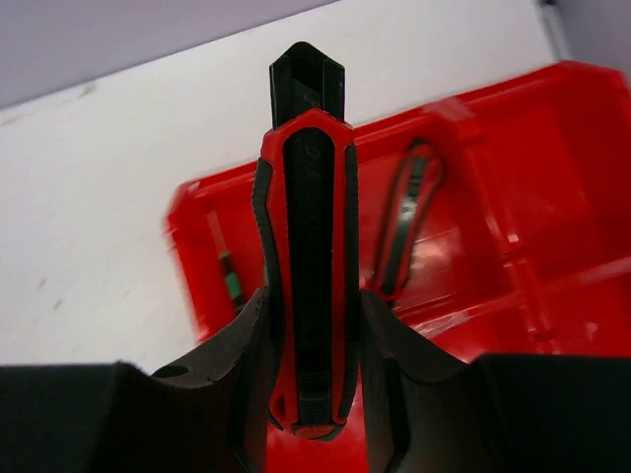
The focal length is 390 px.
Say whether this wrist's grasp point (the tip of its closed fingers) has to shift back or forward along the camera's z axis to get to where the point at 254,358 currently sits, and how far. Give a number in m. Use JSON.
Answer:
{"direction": "back", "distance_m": 0.055}

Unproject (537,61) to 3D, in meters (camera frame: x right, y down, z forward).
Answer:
(0.211, -0.173, 0.372)

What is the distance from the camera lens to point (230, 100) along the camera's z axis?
1.253 ft

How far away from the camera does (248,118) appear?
380 millimetres

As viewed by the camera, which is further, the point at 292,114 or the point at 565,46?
the point at 565,46

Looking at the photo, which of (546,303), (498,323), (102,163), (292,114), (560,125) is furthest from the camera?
(102,163)

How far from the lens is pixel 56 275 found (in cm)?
37.9

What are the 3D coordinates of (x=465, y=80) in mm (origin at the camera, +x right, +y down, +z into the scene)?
(141, -154, 373)

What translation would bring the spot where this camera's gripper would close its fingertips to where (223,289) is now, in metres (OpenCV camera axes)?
(-0.081, 0.019, 0.182)

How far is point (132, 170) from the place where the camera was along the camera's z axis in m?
0.382

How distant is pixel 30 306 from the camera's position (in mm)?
379

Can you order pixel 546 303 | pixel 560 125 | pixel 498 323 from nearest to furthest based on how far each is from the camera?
pixel 546 303, pixel 498 323, pixel 560 125

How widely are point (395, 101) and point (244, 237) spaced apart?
0.196 metres

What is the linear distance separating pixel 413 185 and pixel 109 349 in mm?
325

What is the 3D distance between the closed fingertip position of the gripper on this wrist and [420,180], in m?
0.223

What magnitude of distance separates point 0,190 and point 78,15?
0.200m

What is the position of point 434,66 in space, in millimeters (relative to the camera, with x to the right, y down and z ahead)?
(111, -168, 375)

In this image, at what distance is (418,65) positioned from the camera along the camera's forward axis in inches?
14.80

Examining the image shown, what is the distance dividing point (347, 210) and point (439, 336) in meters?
0.271

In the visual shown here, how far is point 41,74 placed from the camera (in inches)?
14.12

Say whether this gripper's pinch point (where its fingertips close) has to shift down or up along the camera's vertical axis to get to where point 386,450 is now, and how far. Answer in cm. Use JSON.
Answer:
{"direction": "down", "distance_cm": 2.1}

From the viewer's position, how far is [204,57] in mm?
385

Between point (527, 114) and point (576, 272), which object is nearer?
point (576, 272)

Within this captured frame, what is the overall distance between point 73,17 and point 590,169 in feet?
1.484

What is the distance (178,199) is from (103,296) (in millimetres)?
143

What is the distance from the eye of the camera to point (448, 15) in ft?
1.240

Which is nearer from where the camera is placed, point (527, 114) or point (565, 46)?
point (527, 114)
